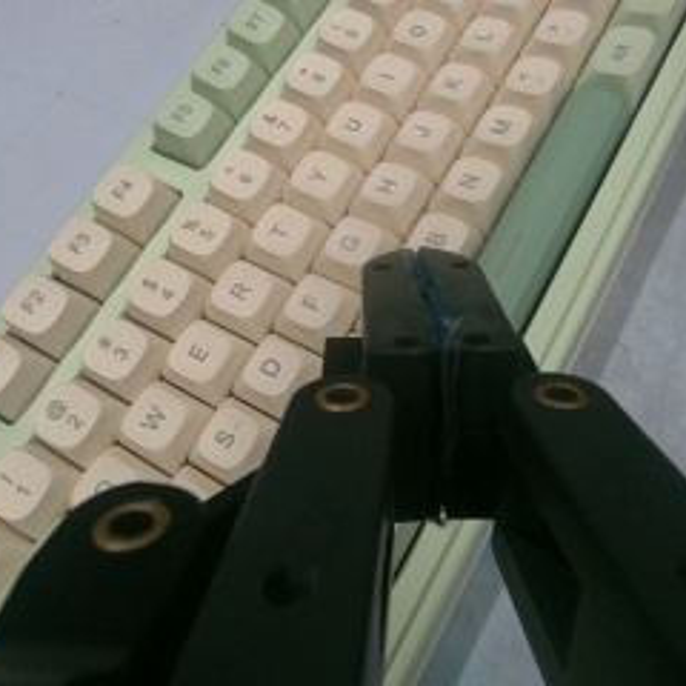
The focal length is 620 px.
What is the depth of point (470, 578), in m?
0.15
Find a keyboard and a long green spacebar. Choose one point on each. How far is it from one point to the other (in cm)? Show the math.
Keyboard: at (373, 127), depth ≈ 17.0 cm
Long green spacebar: at (535, 227), depth ≈ 15.1 cm
Difference across the image ≈ 5.1 cm
Depth difference = 17.0 − 15.1 = 1.9 cm
Total distance = √(difference across the image² + depth difference²) = √(5.1² + 1.9²) = 5.4 cm
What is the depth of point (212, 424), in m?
0.14
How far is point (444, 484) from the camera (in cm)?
8.9
